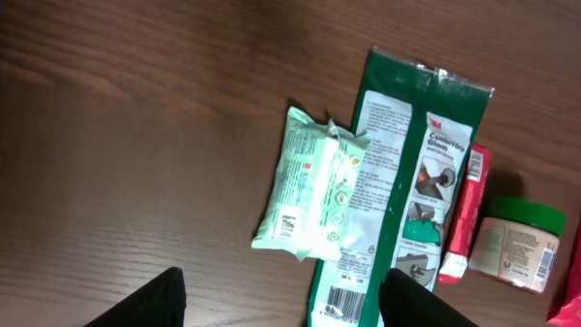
Numbering them 1 and 2 from the right in this photo, which gets number 1, the package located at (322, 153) or the jar? The jar.
Judged from the camera's view, is the sentence 'the jar is not on the gripper's right' true or false? False.
Turn the image a quarter turn counterclockwise. Which of the package or the jar would then be further left? The package.
A hand reaching in from which edge of the photo is more likely to knock the red snack bag located at (477, 168), left or right? Right.
Does the red snack bag located at (477, 168) appear somewhere other than left of the photo's centre? Yes.
Suppose you tipped the photo onto its side so its top edge faced right. Which of the package or the jar would sit nearer the left edge? The jar.
